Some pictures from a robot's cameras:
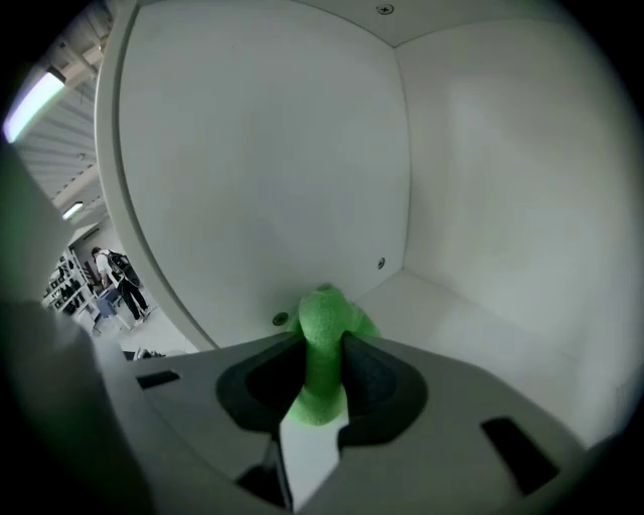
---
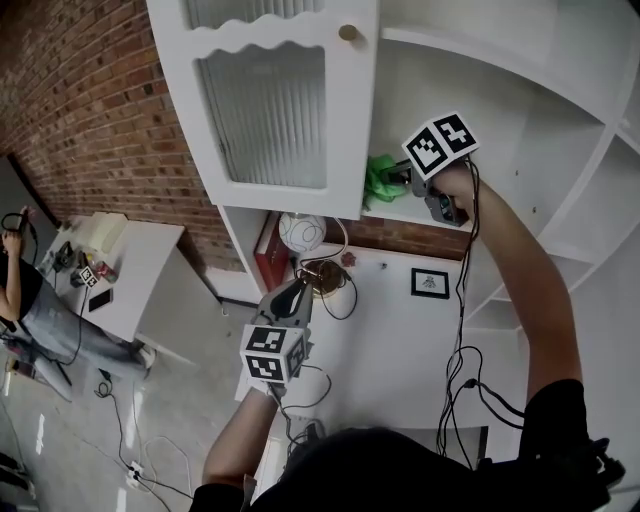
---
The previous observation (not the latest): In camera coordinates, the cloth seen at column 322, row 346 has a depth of 3.5 inches.
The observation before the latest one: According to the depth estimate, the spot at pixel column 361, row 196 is 4.9 inches from the camera.
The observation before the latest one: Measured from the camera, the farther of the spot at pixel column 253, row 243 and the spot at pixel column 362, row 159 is the spot at pixel column 362, row 159.
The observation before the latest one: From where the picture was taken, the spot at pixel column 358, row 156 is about 4.3 inches away.
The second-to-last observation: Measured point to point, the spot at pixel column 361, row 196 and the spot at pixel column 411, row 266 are 5.6 inches apart.
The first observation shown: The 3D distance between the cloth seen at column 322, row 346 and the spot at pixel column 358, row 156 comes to 5.7 inches.
